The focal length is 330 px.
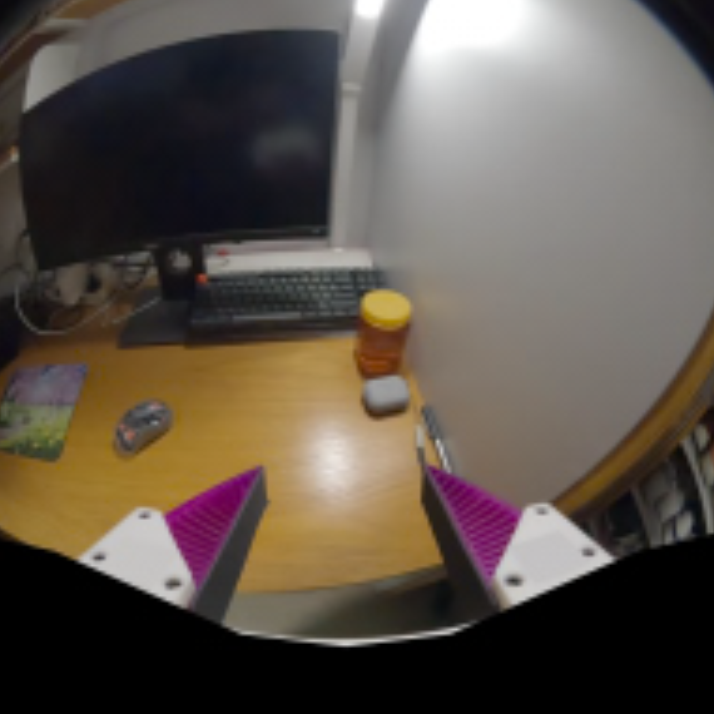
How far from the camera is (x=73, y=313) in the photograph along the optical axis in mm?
550

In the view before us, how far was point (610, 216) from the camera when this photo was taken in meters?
0.157

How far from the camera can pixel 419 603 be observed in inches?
34.69

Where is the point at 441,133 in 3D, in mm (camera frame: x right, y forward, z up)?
(113, 344, 289)

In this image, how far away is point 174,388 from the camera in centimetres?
46.4

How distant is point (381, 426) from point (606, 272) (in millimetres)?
364

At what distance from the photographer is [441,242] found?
1.328 feet

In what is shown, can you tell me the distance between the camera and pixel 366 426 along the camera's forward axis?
18.45 inches

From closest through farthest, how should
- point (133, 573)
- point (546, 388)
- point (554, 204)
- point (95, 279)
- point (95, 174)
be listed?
point (133, 573) < point (554, 204) < point (546, 388) < point (95, 174) < point (95, 279)

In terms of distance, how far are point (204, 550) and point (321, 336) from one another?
1.666 feet

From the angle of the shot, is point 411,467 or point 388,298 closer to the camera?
point 411,467

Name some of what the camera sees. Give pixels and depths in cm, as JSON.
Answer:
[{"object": "white partition wall", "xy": [546, 193], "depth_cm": 21.4}, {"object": "large dark monitor", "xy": [182, 137], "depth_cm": 32.4}, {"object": "wooden worktop", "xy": [283, 437], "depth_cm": 43.7}, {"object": "orange jar", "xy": [385, 332], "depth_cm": 47.9}, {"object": "dark keyboard", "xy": [279, 298], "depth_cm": 56.2}, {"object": "mouse", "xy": [144, 422], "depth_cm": 38.2}]

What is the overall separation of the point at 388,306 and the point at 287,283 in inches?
8.20

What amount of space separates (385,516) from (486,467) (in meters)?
0.136

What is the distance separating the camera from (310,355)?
556 mm

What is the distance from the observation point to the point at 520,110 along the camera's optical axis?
20.6cm

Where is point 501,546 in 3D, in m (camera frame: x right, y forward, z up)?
(0.047, 0.085, -0.061)

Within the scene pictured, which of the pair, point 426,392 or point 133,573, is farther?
point 426,392
